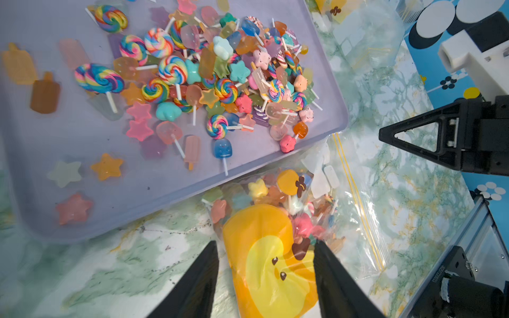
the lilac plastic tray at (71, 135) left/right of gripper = left
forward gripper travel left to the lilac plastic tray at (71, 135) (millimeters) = 85
